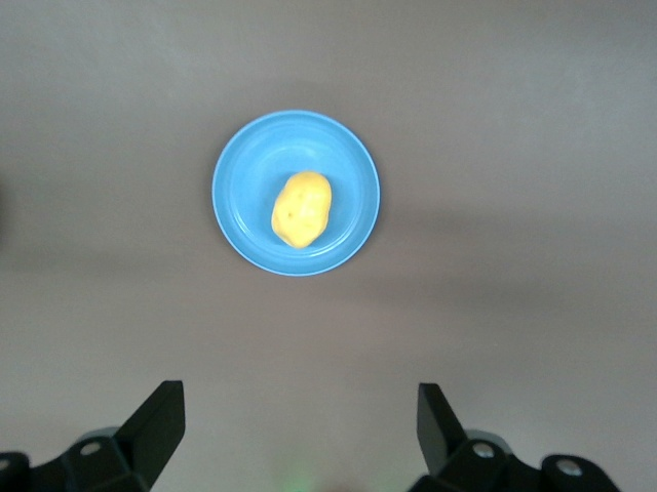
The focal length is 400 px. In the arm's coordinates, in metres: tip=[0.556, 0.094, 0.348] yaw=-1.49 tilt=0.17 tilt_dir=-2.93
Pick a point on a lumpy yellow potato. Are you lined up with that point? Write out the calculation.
Lumpy yellow potato: at (300, 217)
Where the gripper would land: (312, 225)
Error right in the picture ≈ -0.013 m
Error up in the picture ≈ 0.009 m
Picture right, in the arm's axes = (cos(yaw), sin(yaw)) = (cos(-1.49), sin(-1.49)) = (0.081, -0.997)
Picture up, in the arm's axes = (-sin(yaw), cos(yaw)) = (0.997, 0.081)
Move = error right × picture right + error up × picture up = -0.013 × (0.081, -0.997) + 0.009 × (0.997, 0.081) = (0.008, 0.014) m
New position = tip + move = (0.556, 0.094) + (0.008, 0.014) = (0.564, 0.108) m
Length of the move = √(0.008² + 0.014²) = 0.016 m
Lined up (within 0.02 m)? 0.016 < 0.02, so yes
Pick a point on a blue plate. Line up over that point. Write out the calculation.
Blue plate: at (281, 144)
Where the gripper would land: (312, 225)
Error right in the picture ≈ -0.034 m
Error up in the picture ≈ 0.089 m
Picture right, in the arm's axes = (cos(yaw), sin(yaw)) = (cos(-1.49), sin(-1.49)) = (0.081, -0.997)
Picture up, in the arm's axes = (-sin(yaw), cos(yaw)) = (0.997, 0.081)
Move = error right × picture right + error up × picture up = -0.034 × (0.081, -0.997) + 0.089 × (0.997, 0.081) = (0.086, 0.041) m
New position = tip + move = (0.556, 0.094) + (0.086, 0.041) = (0.642, 0.135) m
Length of the move = √(0.086² + 0.041²) = 0.095 m
Lined up before the move (within 0.02 m)? 0.095 ≥ 0.02, so no
